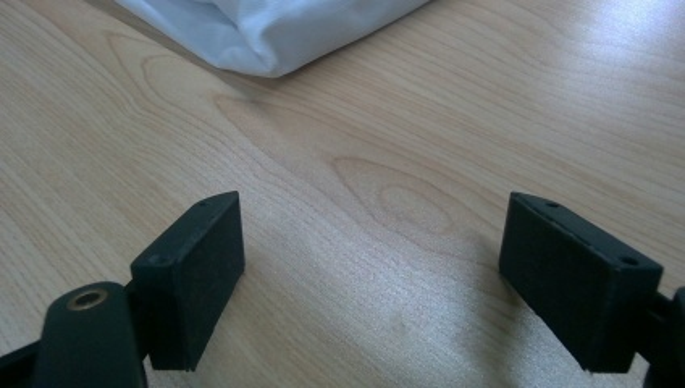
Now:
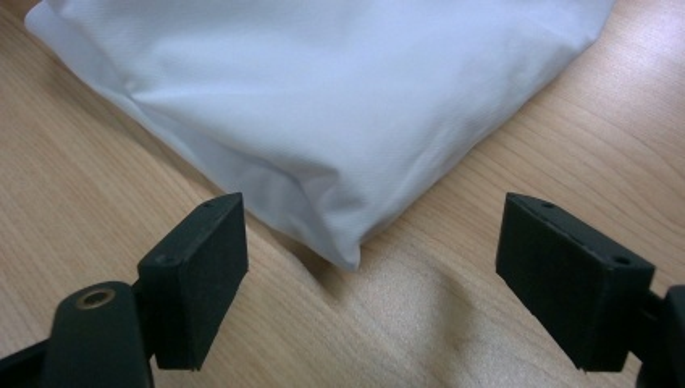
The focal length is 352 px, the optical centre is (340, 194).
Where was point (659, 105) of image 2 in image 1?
out of view
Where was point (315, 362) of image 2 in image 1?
[208, 183]
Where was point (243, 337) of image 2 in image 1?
[146, 170]
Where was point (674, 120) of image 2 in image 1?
out of view
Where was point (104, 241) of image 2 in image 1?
[28, 115]
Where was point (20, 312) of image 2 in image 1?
out of view
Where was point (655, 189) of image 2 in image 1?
[537, 44]
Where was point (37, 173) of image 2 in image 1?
out of view
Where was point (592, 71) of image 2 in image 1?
out of view
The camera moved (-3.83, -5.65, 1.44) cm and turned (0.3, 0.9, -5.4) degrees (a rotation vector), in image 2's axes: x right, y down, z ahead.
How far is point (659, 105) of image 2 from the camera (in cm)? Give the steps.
In image 1: out of view, so can't triangulate
Depth ≈ 17.2 cm
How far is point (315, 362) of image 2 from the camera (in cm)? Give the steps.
In image 1: (208, 183)
Lens distortion: small
Corrected for the turn = (208, 183) rotated by (-0.3, -0.9, 5.4) degrees = (203, 172)
Disparity in y = 172 - 362 = -190 px
Pixels from centre = 172 - 194 = -22 px
Depth = (focal length · move down - pixels from centre · move ahead) / disparity = (352 · (-5.65) - (-22) · 1.44) / (-190) = (-1988.8 - (-31.68)) / (-190) = -1957.12 / (-190) = 10.3 cm
